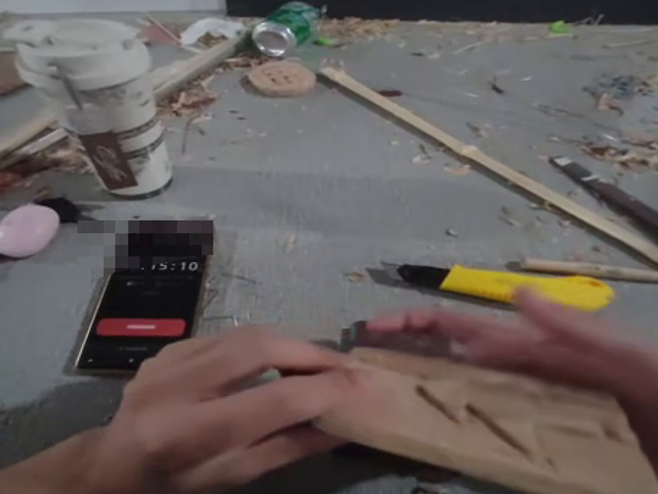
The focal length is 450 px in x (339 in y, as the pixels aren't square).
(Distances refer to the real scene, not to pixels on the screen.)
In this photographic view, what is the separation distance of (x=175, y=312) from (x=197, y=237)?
9.5cm

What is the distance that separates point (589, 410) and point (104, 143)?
354mm

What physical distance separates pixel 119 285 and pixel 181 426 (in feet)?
0.69

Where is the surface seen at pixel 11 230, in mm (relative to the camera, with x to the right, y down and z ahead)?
(-265, -18, 351)

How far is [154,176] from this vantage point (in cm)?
39.1

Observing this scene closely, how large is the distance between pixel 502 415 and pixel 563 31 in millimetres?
800

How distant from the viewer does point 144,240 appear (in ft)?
1.25

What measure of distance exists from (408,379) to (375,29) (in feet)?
2.35

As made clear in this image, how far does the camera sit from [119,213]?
39.7cm

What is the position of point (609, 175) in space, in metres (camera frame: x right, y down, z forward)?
(0.277, -0.096, 0.480)

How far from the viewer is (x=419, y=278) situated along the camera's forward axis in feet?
1.22

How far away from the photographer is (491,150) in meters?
0.49

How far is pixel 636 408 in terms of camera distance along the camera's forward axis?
218 millimetres

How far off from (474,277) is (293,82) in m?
0.40

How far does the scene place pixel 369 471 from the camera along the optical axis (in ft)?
0.91

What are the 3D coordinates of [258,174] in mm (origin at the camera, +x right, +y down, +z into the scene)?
(-72, -97, 447)

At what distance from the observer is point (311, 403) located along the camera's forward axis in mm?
176

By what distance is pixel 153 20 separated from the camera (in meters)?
0.67
